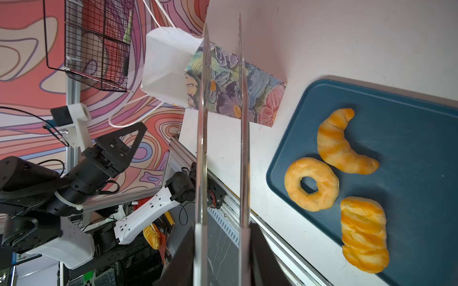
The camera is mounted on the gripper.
(1) hey, could you tell me where the golden pastry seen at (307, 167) is compared to the gripper's fingertips? i'd like x, y, z in millimetres, with the camera's axes being x right, y down, z forward.
Solution: (183, -2, 246)
(2) Taking the camera as the origin, where is the croissant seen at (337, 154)? Express it as x, y, z in millimetres along x right, y down, z forward.
Solution: (214, 19, 294)
